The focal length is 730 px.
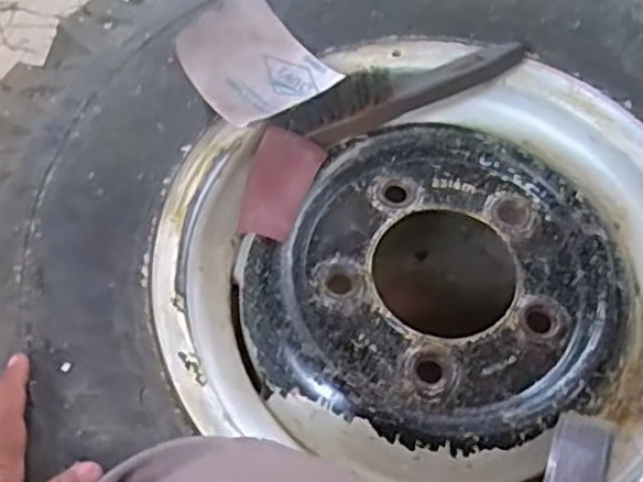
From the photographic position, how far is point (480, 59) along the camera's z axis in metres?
0.640

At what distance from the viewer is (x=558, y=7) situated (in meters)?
0.657

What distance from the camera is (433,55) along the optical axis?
2.171ft

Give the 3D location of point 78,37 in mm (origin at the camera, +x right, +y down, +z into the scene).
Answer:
(-207, -173, 631)

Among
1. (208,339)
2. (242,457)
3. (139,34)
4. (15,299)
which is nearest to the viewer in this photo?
(242,457)

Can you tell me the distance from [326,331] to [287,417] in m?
0.069

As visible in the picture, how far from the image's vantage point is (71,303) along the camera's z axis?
50.3cm

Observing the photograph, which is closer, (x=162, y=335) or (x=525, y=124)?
(x=162, y=335)

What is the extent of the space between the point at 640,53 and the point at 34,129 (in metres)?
0.509

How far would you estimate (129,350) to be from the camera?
500 millimetres

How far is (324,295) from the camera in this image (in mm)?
566

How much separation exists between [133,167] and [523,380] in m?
0.334

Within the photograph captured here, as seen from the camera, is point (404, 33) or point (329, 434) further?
point (404, 33)

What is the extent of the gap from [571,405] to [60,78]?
470 mm

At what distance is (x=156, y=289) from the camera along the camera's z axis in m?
0.538

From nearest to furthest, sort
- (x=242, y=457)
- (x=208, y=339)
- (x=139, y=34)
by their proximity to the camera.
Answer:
(x=242, y=457) < (x=208, y=339) < (x=139, y=34)

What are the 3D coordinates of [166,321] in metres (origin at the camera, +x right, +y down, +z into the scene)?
(-0.111, 0.058, 0.530)

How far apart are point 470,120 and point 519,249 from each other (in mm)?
152

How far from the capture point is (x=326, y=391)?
51.5 centimetres

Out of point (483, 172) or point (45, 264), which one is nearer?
point (45, 264)

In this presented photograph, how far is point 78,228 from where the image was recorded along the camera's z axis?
53.2cm

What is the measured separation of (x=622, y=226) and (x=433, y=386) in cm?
23.7

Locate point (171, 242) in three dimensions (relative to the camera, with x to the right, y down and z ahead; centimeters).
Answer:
(-11.4, 0.1, 56.2)
